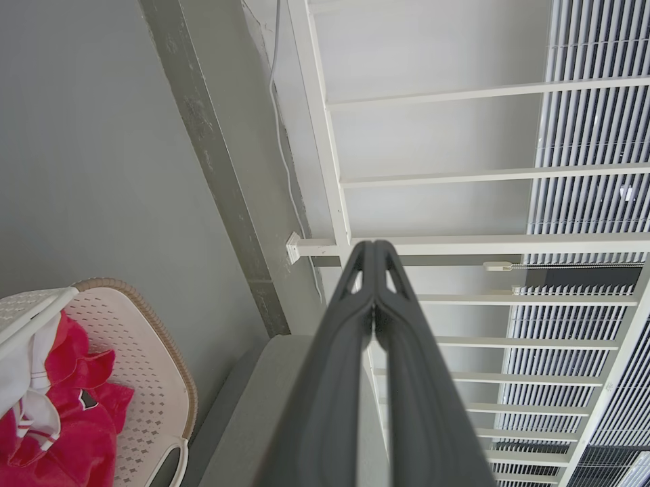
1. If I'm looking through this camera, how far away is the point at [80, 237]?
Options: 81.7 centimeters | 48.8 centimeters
48.8 centimeters
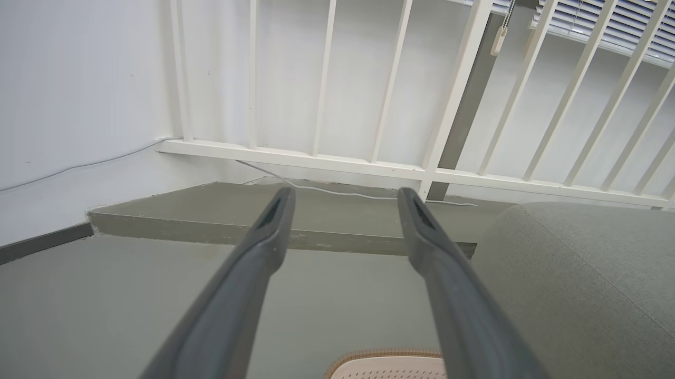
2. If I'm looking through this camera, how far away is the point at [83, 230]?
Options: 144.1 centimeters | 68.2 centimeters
68.2 centimeters
